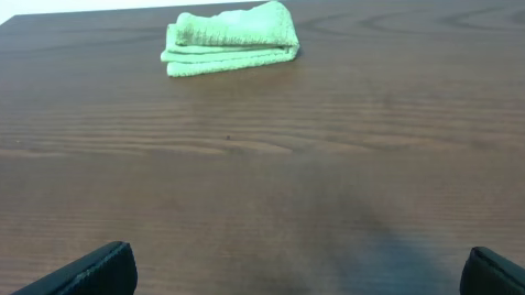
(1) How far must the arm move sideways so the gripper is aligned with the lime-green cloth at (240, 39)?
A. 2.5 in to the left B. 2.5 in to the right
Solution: A
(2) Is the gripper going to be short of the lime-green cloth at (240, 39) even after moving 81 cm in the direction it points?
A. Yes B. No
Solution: B
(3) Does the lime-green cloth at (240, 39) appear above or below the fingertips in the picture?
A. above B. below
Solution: A
